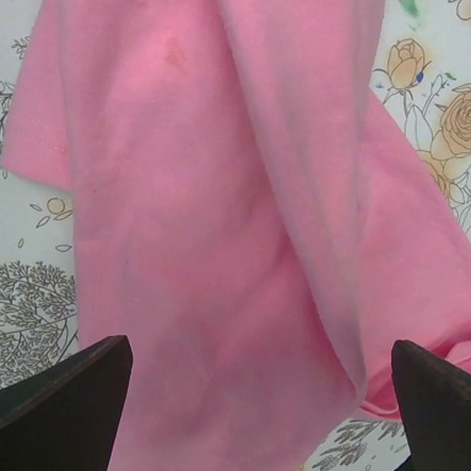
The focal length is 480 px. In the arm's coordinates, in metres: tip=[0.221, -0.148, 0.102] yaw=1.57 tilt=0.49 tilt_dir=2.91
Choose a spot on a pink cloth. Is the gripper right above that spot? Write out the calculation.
Pink cloth: pixel (266, 234)
Spot straight below the gripper: (243, 275)
Offset right in the picture ≈ 0.010 m
Offset up in the picture ≈ 0.018 m
Picture right, in the arm's axes = (cos(yaw), sin(yaw)) = (cos(1.57), sin(1.57)) = (0.001, 1.000)
Picture up, in the arm's axes = (-sin(yaw), cos(yaw)) = (-1.000, 0.001)
Move = offset right * picture right + offset up * picture up = 0.010 * (0.001, 1.000) + 0.018 * (-1.000, 0.001) = (-0.018, 0.010) m
Goal = tip + move = (0.221, -0.148) + (-0.018, 0.010) = (0.203, -0.138) m
Length of the move = sqrt((-0.018)^2 + 0.010^2) = 0.021 m
Lined up (within 0.02 m)? 0.021 >= 0.02, so no
